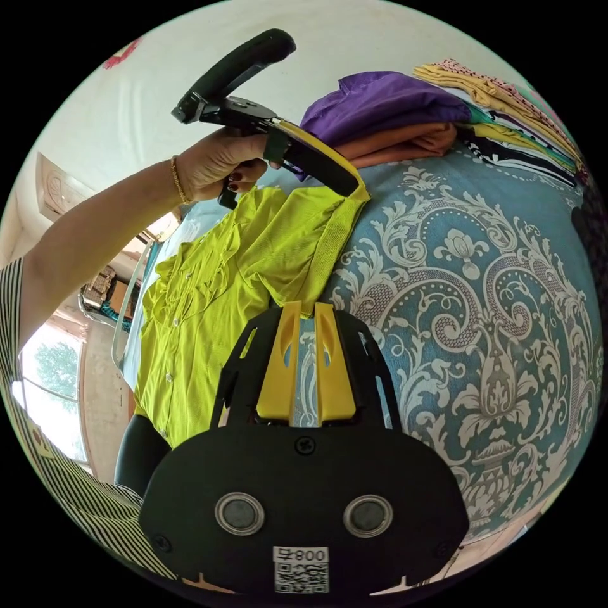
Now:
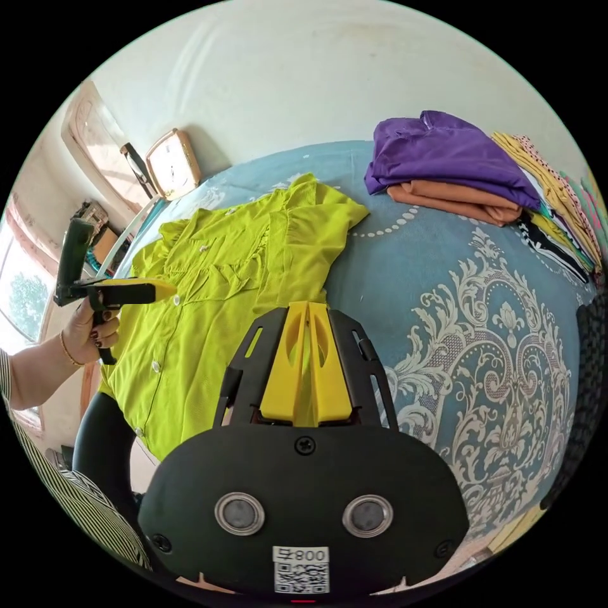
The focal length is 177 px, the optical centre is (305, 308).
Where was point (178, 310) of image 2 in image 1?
[178, 329]
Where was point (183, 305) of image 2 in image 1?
[180, 324]
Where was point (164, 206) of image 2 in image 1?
[159, 248]
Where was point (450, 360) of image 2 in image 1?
[378, 312]
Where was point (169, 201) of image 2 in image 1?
[162, 243]
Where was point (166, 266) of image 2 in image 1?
[167, 298]
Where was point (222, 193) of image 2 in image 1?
[198, 223]
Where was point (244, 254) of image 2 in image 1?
[213, 271]
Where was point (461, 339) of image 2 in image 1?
[390, 287]
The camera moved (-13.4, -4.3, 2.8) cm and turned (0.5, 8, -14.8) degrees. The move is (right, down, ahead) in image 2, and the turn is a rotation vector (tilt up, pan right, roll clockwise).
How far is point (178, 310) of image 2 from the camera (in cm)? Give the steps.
Same point in image 1: (178, 329)
Lens distortion: too large to triangulate
Depth by eye ≈ 34.7 cm
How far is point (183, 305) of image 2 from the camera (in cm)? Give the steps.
Same point in image 1: (180, 324)
Lens distortion: too large to triangulate
Depth by eye ≈ 34.6 cm
